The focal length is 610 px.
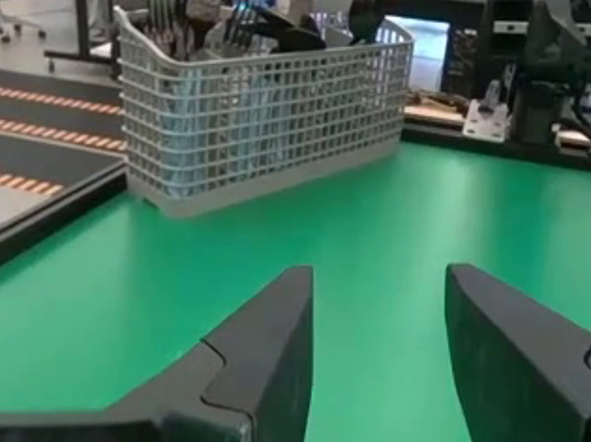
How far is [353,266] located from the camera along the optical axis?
45.3 centimetres

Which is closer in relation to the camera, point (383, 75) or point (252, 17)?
point (252, 17)

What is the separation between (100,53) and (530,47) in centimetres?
411.8

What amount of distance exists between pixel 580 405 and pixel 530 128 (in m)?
0.69

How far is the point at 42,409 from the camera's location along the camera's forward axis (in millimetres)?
308

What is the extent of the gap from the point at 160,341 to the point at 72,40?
4784mm

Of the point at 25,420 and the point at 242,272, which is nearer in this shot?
the point at 25,420

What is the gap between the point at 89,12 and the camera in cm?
418.4

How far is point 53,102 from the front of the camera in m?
3.53

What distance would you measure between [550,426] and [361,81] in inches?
22.32

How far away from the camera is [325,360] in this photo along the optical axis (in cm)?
35.3

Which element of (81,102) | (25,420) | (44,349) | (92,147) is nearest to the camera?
(25,420)

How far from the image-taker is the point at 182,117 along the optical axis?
1.561 feet

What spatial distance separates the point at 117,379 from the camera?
330mm

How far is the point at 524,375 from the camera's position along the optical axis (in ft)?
0.24

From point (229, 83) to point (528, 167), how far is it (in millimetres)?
364

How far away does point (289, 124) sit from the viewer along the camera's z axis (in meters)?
0.56

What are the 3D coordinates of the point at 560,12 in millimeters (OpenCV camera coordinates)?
(229, -181, 502)

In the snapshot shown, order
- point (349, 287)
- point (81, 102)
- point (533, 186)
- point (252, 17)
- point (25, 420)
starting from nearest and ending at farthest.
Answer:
point (25, 420), point (349, 287), point (252, 17), point (533, 186), point (81, 102)

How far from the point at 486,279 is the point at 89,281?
0.36m

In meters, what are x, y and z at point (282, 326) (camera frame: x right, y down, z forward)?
(-0.002, 0.014, 0.080)

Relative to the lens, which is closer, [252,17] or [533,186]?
[252,17]

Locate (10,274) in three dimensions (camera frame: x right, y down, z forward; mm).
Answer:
(-190, 35, 419)
